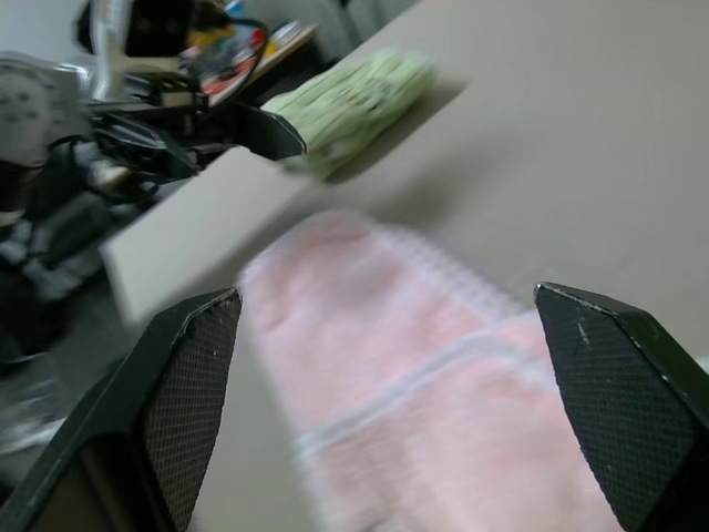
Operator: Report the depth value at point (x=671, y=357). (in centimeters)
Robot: approximately 6.5 cm
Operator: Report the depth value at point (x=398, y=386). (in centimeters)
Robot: approximately 20.1 cm
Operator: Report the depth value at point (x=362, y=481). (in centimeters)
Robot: approximately 18.8 cm
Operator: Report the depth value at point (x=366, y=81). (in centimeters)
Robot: approximately 41.6 cm
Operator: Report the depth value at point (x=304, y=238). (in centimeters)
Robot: approximately 33.5 cm
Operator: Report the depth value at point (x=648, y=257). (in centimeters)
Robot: approximately 19.4 cm
